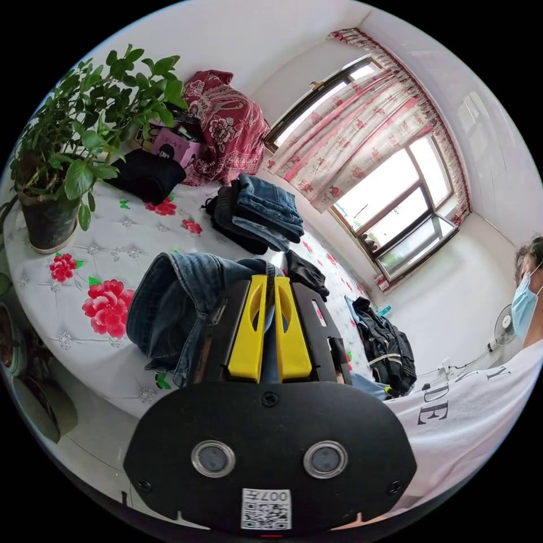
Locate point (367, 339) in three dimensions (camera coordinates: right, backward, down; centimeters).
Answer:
(78.6, -112.0, 52.8)

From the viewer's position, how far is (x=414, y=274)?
2.068 metres

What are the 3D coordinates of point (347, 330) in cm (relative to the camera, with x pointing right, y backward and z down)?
(53.9, -103.1, 39.7)

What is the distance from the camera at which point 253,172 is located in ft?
5.282

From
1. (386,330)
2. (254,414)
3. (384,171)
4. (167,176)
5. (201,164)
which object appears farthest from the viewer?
(384,171)

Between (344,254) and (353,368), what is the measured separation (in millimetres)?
1924

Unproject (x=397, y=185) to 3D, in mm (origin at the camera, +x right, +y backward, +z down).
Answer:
(2068, -1876, -1486)

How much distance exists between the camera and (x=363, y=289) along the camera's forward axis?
254.0 centimetres

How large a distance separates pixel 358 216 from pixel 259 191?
7.477 feet

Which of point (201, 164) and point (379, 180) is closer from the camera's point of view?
point (201, 164)

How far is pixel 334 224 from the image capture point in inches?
81.41

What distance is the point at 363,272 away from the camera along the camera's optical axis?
254.2 centimetres

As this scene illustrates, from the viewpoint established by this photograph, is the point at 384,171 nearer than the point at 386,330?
No

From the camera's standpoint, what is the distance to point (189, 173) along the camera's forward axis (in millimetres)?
732

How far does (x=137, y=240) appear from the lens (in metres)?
0.364

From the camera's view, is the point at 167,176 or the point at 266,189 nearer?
the point at 167,176

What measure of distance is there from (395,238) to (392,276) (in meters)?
0.736

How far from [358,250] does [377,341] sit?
1669mm

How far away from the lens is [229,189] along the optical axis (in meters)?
0.684

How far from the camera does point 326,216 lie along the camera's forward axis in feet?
6.571

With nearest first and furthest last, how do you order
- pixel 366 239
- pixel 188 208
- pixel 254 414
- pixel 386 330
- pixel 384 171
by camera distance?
1. pixel 254 414
2. pixel 188 208
3. pixel 386 330
4. pixel 384 171
5. pixel 366 239

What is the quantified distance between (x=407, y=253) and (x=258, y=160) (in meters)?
3.036

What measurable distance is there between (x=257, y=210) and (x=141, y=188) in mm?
469
